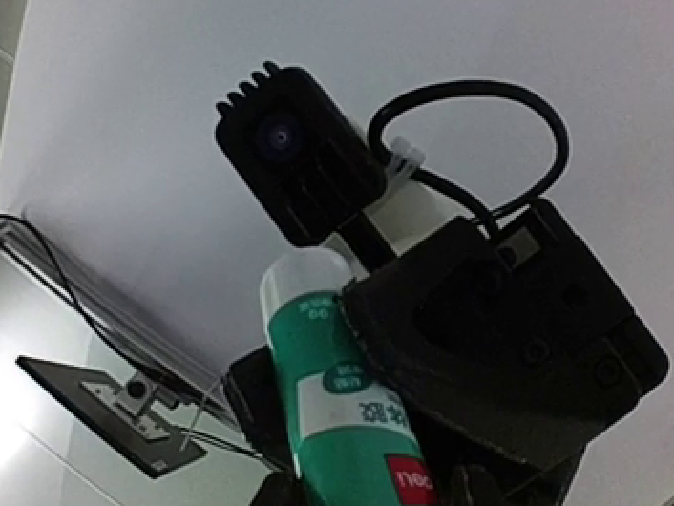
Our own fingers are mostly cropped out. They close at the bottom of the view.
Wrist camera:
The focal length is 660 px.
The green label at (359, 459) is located 1.1 cm from the end effector's fingertips.
